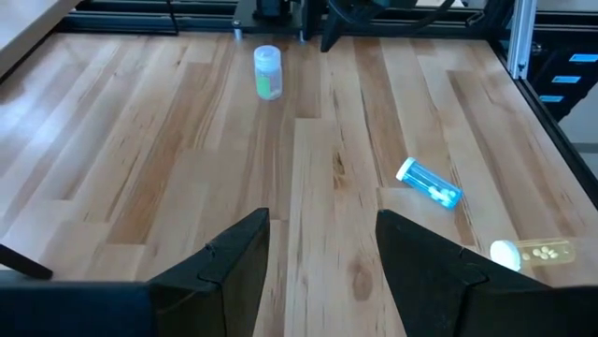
Operator: In the frame, are the jaws right or left of the cap at x=505, y=256?
Robot: Left
Operator: Toward the cap at x=505, y=256 in the image: is the blue bottle moved up or down?
Robot: Down
Operator: For the blue bottle, the stationary target, which direction must the cap at x=505, y=256 be moved horizontally in the image?
Robot: Left
